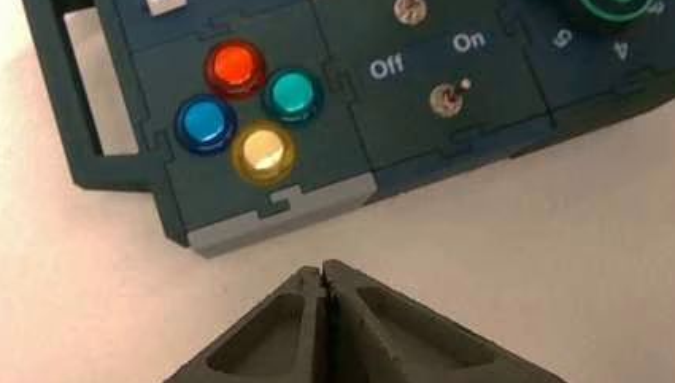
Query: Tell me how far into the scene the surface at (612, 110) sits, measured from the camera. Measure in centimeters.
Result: 37.0 centimetres.
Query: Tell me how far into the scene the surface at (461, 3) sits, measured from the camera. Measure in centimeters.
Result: 36.9 centimetres.
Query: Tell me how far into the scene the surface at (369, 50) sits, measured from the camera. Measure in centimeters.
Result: 36.0 centimetres.
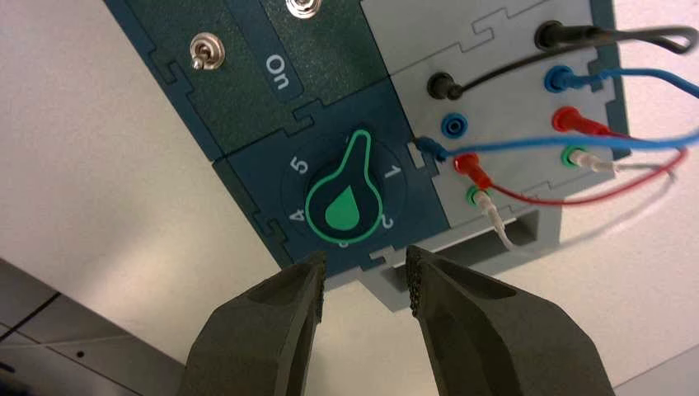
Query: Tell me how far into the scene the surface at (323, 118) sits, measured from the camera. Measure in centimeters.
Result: 18.1 centimetres.
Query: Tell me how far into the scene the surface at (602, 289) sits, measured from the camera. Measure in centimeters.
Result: 33.4 centimetres.
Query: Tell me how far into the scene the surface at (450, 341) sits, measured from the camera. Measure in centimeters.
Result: 10.7 centimetres.
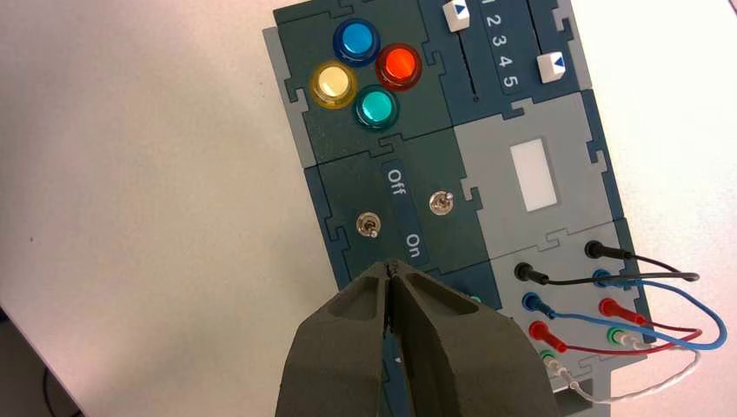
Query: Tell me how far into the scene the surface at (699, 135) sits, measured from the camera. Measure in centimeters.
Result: 36.5 centimetres.
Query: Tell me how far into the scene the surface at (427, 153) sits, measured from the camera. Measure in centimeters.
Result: 25.7 centimetres.
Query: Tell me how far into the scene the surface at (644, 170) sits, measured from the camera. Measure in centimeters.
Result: 36.1 centimetres.
